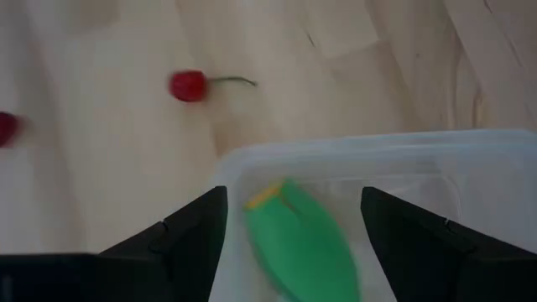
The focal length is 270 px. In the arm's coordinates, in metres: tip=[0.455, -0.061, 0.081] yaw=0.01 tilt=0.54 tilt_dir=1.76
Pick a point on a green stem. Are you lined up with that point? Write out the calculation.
Green stem: pixel (224, 79)
Going straight down, the gripper lands at: (298, 202)
Gap right in the picture: about -0.053 m
Gap up in the picture: about 0.092 m
Picture right, in the arm's axes = (cos(yaw), sin(yaw)) = (cos(0.01), sin(0.01)) = (1.000, 0.010)
Picture up, in the arm's axes = (-sin(yaw), cos(yaw)) = (-0.010, 1.000)
Move = gap right * picture right + gap up * picture up = -0.053 * (1.000, 0.010) + 0.092 * (-0.010, 1.000) = (-0.054, 0.091) m
Goal = tip + move = (0.455, -0.061) + (-0.054, 0.091) = (0.401, 0.030) m
Length of the move = sqrt((-0.054)^2 + 0.091^2) = 0.106 m
Lined up (within 0.02 m)? 0.106 >= 0.02, so no
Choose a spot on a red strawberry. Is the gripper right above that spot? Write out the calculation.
Red strawberry: pixel (6, 135)
Going straight down, the gripper lands at: (298, 202)
Gap right in the picture: about -0.219 m
Gap up in the picture: about 0.051 m
Picture right, in the arm's axes = (cos(yaw), sin(yaw)) = (cos(0.01), sin(0.01)) = (1.000, 0.010)
Picture up, in the arm's axes = (-sin(yaw), cos(yaw)) = (-0.010, 1.000)
Move = gap right * picture right + gap up * picture up = -0.219 * (1.000, 0.010) + 0.051 * (-0.010, 1.000) = (-0.220, 0.049) m
Goal = tip + move = (0.455, -0.061) + (-0.220, 0.049) = (0.235, -0.012) m
Length of the move = sqrt((-0.220)^2 + 0.049^2) = 0.225 m
Lined up (within 0.02 m)? 0.225 >= 0.02, so no
